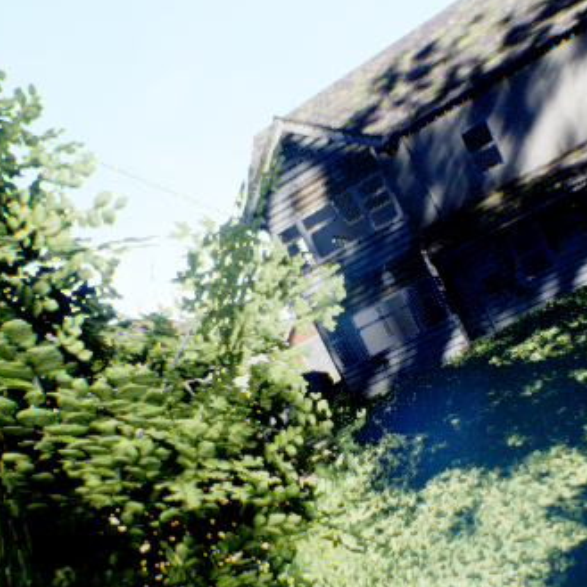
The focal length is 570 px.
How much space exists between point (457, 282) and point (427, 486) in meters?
10.2

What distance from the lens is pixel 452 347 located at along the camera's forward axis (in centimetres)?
1733

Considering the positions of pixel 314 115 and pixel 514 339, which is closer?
pixel 514 339

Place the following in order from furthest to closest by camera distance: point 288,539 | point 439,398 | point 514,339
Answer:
point 514,339
point 439,398
point 288,539

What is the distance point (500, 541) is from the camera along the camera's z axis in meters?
6.71

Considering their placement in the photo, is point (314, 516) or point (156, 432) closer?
point (156, 432)

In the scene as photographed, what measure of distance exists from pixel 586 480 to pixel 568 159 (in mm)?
12210

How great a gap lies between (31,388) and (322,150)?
17.6m

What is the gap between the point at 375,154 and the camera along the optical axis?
18.4m

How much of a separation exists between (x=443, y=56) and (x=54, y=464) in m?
20.4

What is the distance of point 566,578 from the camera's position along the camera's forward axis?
5433 mm

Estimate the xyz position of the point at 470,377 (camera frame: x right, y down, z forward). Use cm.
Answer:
(442, 210, 1360)

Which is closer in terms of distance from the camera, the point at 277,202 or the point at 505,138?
the point at 505,138

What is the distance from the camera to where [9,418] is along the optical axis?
1698mm

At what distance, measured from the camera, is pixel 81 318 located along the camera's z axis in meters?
2.29

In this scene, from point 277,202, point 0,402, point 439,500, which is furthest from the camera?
point 277,202

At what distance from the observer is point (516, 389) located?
36.2 feet

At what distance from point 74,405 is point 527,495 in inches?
290

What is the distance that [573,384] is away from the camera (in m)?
9.61

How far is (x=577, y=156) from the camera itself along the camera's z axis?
16282 mm

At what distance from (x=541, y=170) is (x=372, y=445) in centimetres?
1009

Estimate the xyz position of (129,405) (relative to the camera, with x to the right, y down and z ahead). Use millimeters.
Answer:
(-463, 334, 1705)

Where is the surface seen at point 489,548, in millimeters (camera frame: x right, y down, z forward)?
(2517, 3277, 6715)
